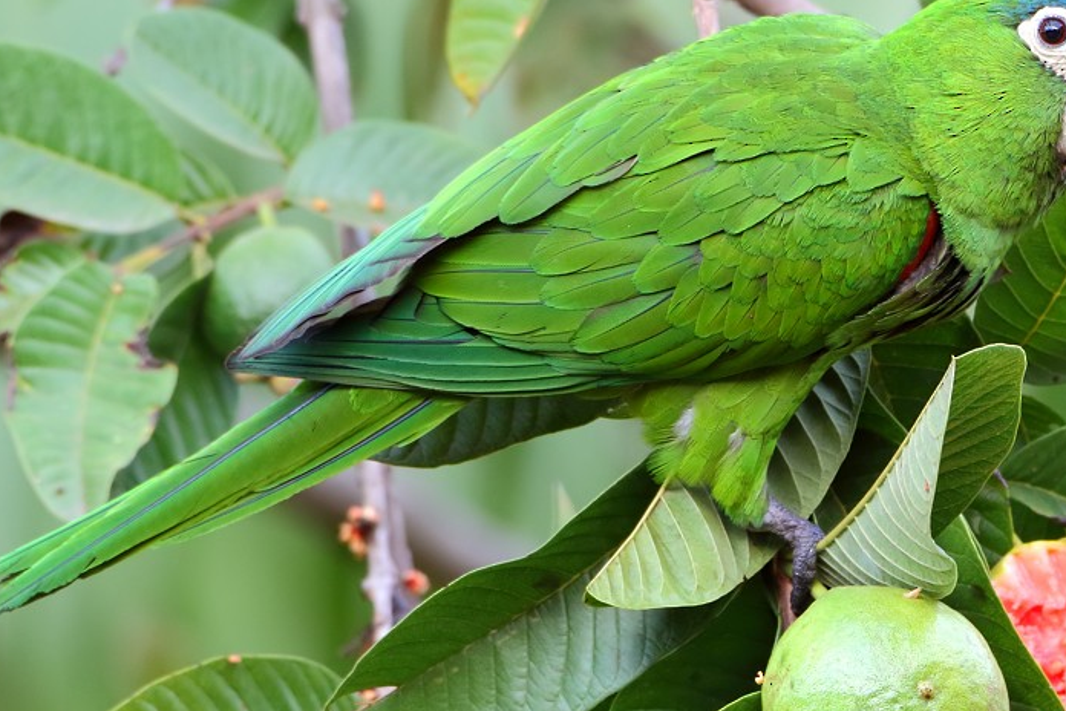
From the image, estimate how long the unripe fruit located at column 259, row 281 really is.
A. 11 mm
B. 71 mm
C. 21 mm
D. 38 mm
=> D. 38 mm
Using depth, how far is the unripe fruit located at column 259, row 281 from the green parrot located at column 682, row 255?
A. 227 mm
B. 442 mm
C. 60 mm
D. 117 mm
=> D. 117 mm
